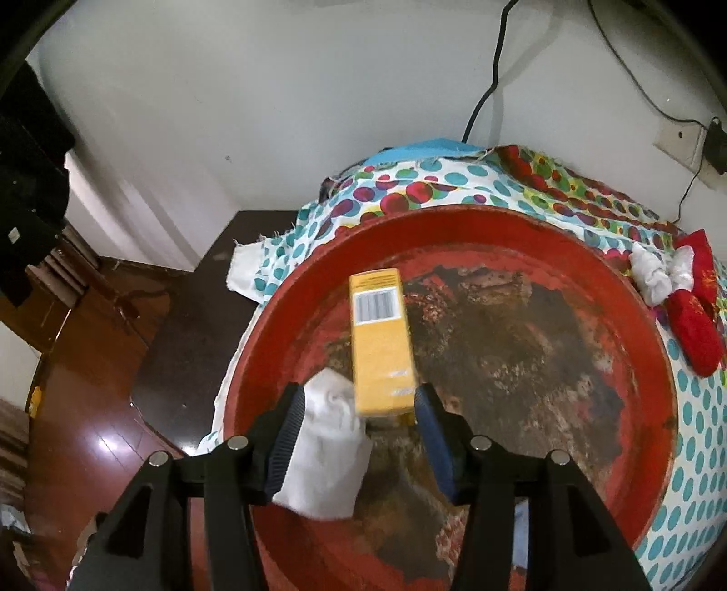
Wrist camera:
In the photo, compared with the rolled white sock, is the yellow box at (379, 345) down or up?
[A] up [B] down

[A] up

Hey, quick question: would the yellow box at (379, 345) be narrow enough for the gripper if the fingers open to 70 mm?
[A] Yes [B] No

[A] Yes

